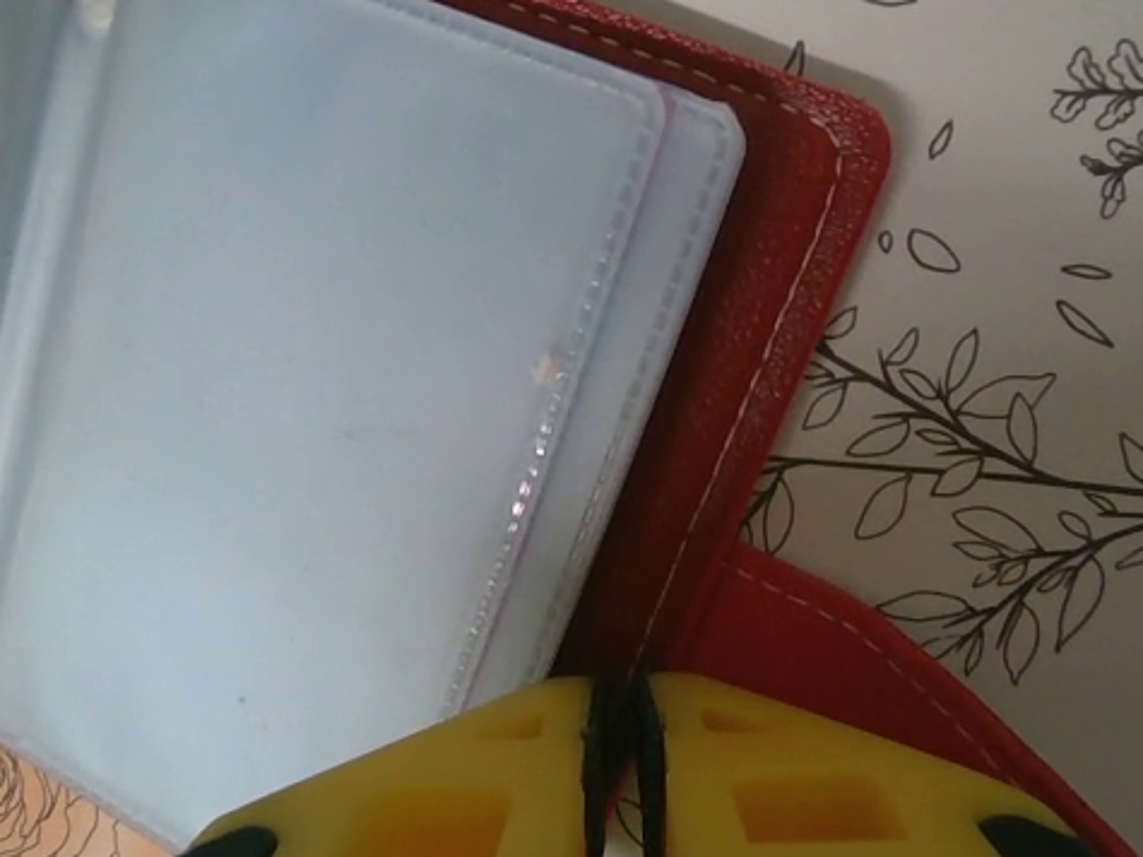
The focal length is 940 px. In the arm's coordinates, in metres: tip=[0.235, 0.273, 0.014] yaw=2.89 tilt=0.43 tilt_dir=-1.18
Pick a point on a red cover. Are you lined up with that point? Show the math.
Red cover: pixel (682, 598)
Where the gripper would land: (623, 716)
Gap right in the image ≈ 0.006 m
Gap up in the image ≈ 0.013 m
Image right, in the arm's axes = (cos(yaw), sin(yaw)) = (cos(2.89), sin(2.89)) = (-0.969, 0.249)
Image up, in the arm's axes = (-sin(yaw), cos(yaw)) = (-0.249, -0.969)
Move = gap right · image right + gap up · image up = 0.006 · (-0.969, 0.249) + 0.013 · (-0.249, -0.969) = (-0.009, -0.011) m
Target = tip + move = (0.235, 0.273) + (-0.009, -0.011) = (0.226, 0.262) m
Distance to move = √((-0.009)² + (-0.011)²) = 0.014 m
Lined up (within 0.02 m)? 0.014 < 0.02, so yes
